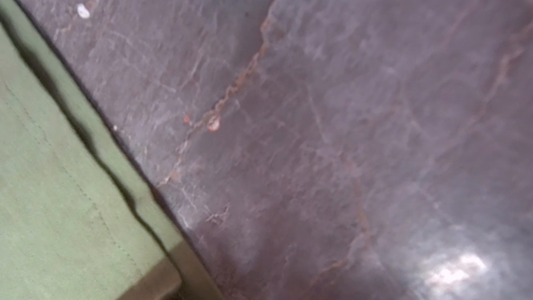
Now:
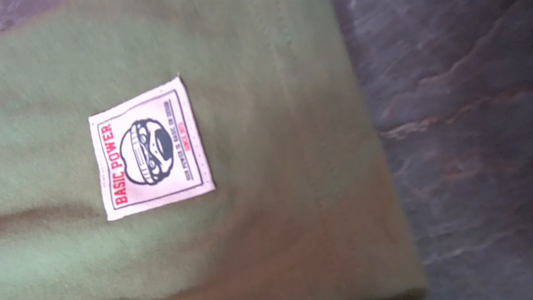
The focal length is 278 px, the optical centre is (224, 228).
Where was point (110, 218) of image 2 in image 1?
out of view
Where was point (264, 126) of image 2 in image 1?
out of view
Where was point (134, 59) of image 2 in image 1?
out of view
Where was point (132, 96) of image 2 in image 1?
out of view
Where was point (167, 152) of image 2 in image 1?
out of view
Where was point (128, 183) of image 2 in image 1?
out of view
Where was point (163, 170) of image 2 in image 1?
out of view
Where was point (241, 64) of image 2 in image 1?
out of view
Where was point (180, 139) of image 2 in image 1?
out of view
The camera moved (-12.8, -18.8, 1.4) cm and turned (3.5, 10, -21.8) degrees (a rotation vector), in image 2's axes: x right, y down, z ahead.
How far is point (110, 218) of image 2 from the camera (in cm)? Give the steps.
Same point in image 1: out of view, so can't triangulate
Depth by eye ≈ 10.5 cm
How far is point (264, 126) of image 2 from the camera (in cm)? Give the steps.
Same point in image 1: out of view, so can't triangulate
Depth by eye ≈ 9.4 cm
